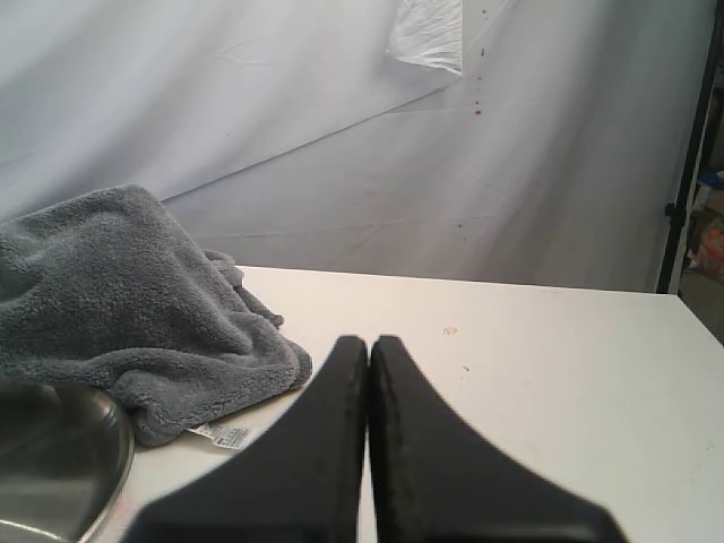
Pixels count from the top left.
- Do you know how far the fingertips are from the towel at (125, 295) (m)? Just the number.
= 0.396
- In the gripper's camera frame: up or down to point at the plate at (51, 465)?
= down
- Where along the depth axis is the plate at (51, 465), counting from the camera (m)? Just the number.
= 0.387
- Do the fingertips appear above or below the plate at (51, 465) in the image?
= above
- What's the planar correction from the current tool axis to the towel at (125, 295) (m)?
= left 0.193, then down 0.124
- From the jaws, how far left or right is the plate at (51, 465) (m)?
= left 0.212
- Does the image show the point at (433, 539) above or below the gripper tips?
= below
